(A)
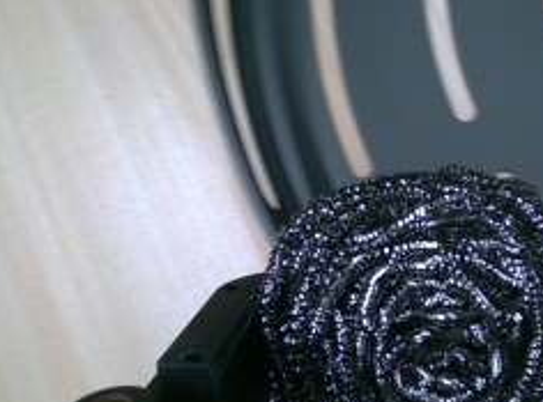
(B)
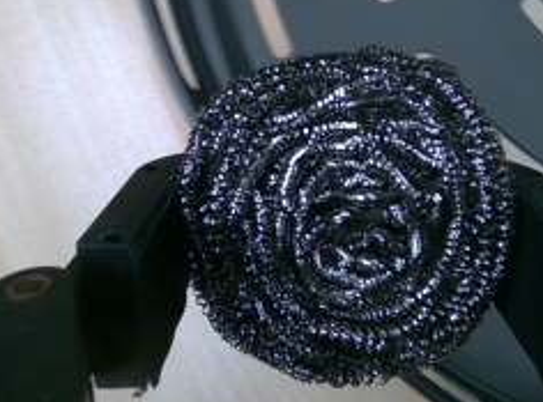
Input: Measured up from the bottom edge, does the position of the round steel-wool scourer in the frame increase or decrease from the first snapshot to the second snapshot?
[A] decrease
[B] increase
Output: B
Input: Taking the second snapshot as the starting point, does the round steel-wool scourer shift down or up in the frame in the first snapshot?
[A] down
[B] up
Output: A
